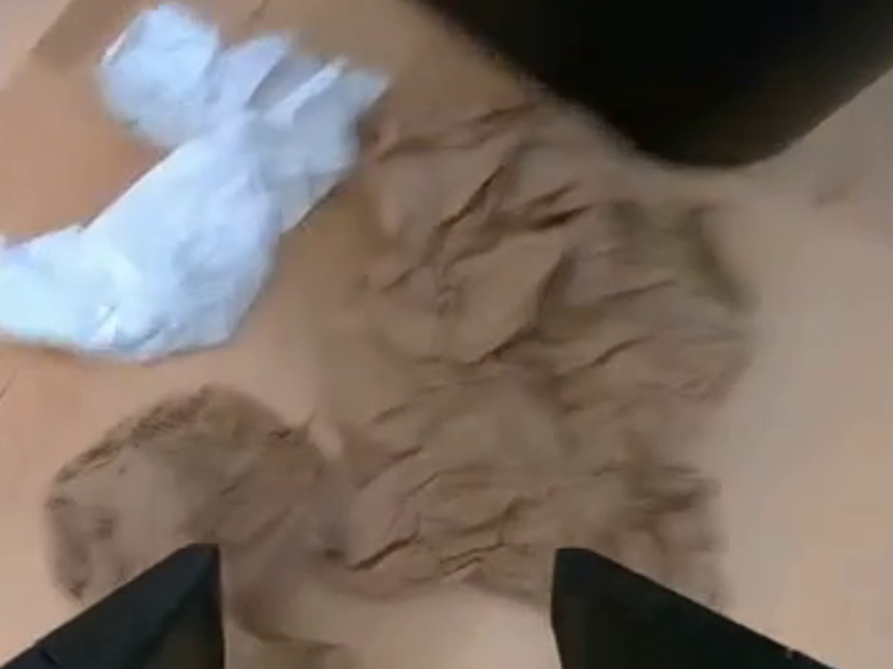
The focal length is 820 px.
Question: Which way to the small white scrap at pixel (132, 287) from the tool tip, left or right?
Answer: Left.

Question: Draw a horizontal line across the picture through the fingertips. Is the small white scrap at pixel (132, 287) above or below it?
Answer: Above.

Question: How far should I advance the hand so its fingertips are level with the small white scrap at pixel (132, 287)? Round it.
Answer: Roughly 0.10 m.

